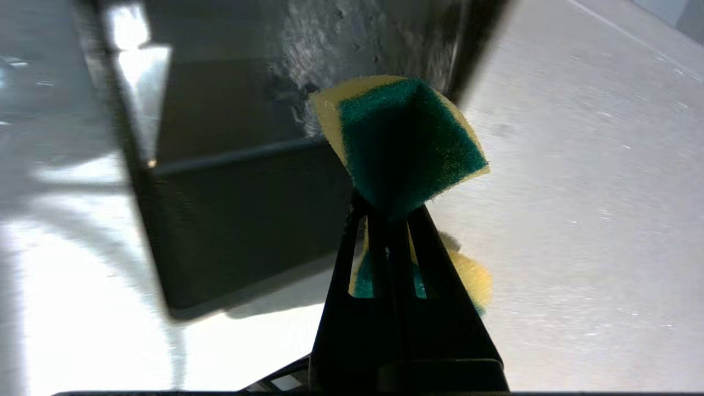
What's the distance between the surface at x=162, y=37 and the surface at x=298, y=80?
146 millimetres
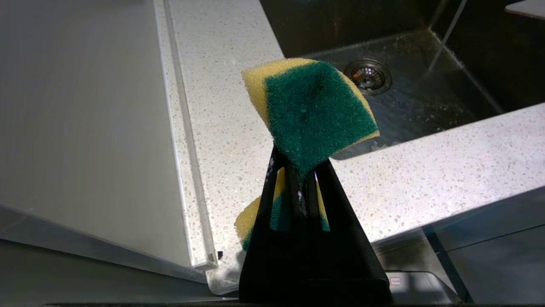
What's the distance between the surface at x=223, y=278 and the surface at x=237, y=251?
30 millimetres
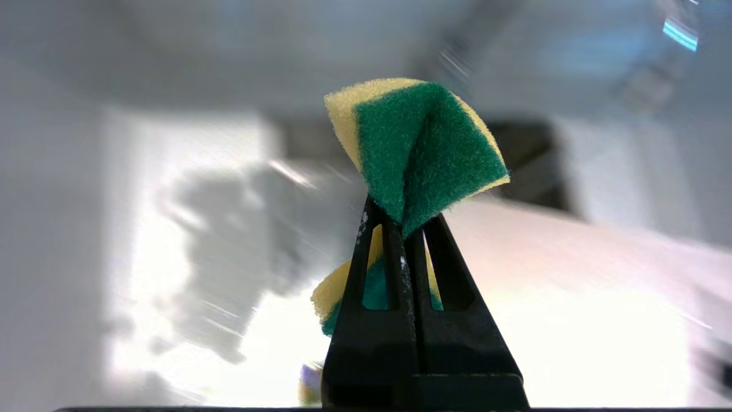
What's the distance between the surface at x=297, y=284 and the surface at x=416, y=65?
386 millimetres
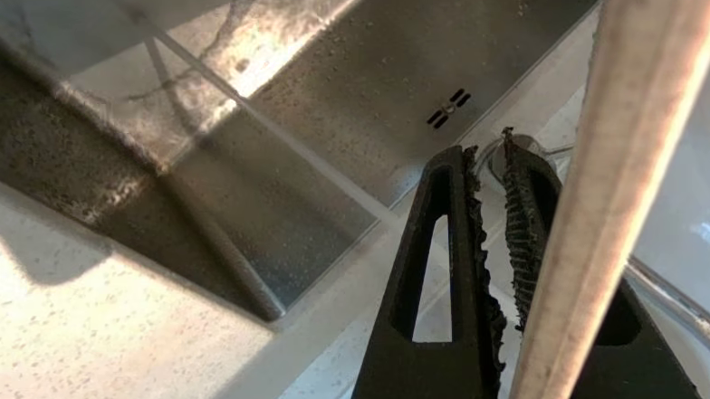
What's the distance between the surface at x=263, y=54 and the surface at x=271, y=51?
9 millimetres
